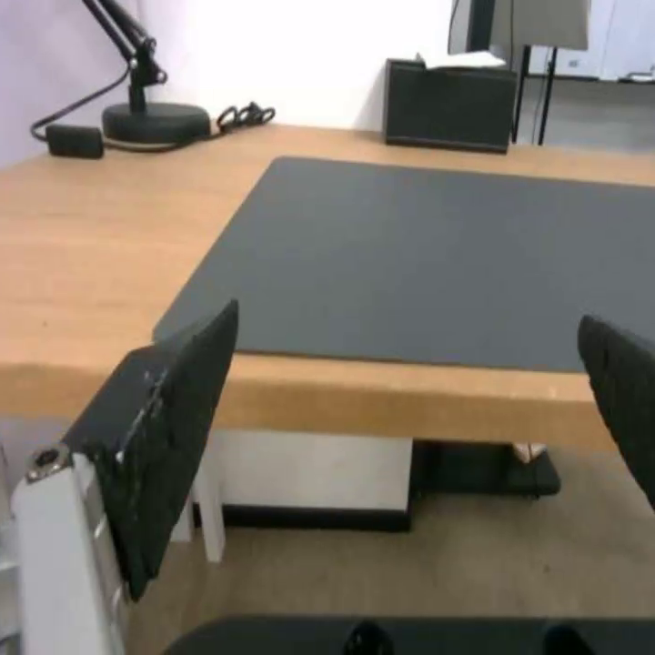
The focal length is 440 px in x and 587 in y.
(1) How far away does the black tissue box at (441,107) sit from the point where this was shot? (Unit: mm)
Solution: About 685 mm.
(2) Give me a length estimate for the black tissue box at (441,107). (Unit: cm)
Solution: 20.5 cm.
